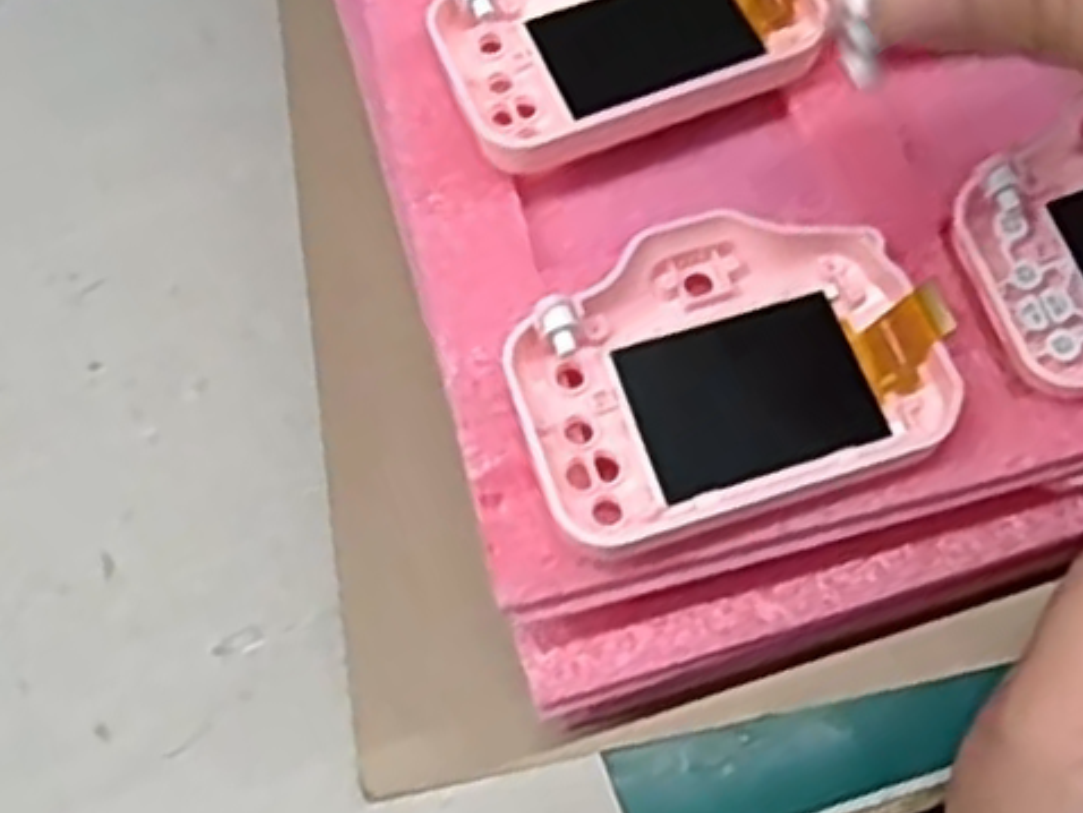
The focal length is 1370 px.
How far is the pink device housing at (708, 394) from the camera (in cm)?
27.5
